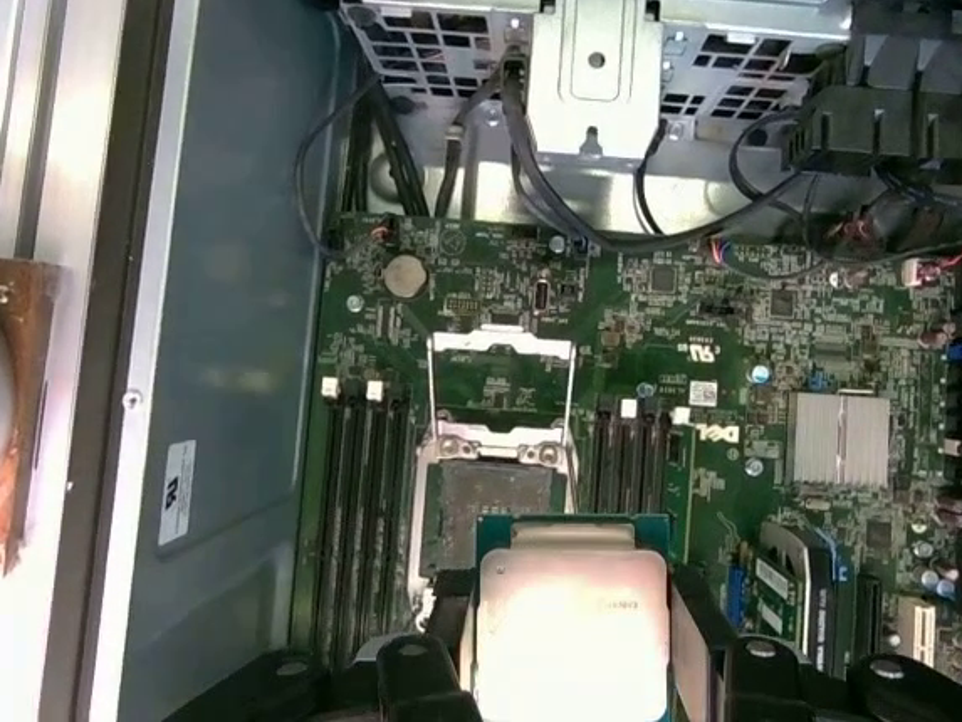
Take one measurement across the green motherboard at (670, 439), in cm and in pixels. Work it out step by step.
True size ≈ 30.0 cm
Edges: (307, 441), (940, 439)
Size in pixels = √((940 − 307)² + (441 − 439)²) = 633 px
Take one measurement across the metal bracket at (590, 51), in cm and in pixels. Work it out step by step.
True size ≈ 4.7 cm
Edges: (533, 47), (660, 56)
Size in pixels = √((660 − 533)² + (56 − 47)²) = 127 px
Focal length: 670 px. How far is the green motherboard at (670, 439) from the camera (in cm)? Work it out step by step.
Depth = focal length × true size ÷ size in pixels = 670 × 30.0 ÷ 633 = 31.8 cm
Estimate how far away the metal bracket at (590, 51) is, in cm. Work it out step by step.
Depth = focal length × true size ÷ size in pixels = 670 × 4.7 ÷ 127 = 24.8 cm
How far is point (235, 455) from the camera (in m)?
0.242
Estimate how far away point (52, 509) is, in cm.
33.2
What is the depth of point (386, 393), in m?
0.302
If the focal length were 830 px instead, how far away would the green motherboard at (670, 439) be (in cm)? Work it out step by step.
Depth = focal length × true size ÷ size in pixels = 830 × 30.0 ÷ 633 = 39.3 cm
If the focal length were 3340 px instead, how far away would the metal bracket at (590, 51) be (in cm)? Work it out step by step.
Depth = focal length × true size ÷ size in pixels = 3340 × 4.7 ÷ 127 = 123.6 cm
